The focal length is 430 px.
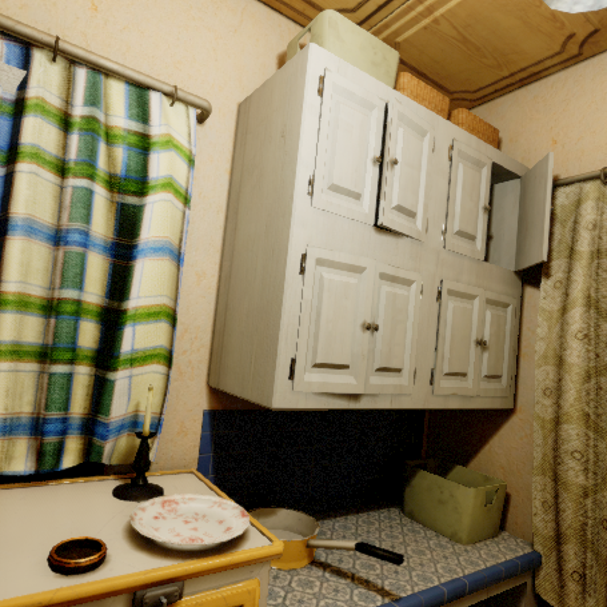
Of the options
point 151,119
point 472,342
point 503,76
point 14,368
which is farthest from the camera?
point 503,76

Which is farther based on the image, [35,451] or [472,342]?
[472,342]

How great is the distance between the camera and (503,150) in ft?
7.35

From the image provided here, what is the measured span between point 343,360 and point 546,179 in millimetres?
1168

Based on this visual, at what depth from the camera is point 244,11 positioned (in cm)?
173

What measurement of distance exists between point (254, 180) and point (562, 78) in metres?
1.59

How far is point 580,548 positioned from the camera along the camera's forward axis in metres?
1.67

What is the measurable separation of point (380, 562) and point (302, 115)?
1.52 meters

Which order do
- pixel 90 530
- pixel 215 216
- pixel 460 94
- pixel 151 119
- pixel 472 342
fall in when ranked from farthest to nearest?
pixel 460 94, pixel 472 342, pixel 215 216, pixel 151 119, pixel 90 530

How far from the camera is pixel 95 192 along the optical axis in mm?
1320

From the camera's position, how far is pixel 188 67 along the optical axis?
1.58 meters

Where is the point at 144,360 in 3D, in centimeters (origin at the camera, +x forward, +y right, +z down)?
(137, -52, 19)

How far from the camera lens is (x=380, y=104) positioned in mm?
1487

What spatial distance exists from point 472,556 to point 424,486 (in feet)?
1.07

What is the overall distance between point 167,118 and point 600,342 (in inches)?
71.1

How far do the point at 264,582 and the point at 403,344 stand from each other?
861 millimetres

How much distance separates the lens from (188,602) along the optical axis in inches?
35.2

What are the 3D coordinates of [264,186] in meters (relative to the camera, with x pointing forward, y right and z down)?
(1.44, -0.13, -0.40)

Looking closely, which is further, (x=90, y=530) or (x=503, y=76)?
(x=503, y=76)

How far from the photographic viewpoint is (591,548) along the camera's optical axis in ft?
5.42

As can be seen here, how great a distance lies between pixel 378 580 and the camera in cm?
139

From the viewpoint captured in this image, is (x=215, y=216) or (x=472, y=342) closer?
(x=215, y=216)

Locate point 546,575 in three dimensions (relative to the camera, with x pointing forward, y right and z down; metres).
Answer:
(1.72, 0.95, 1.08)
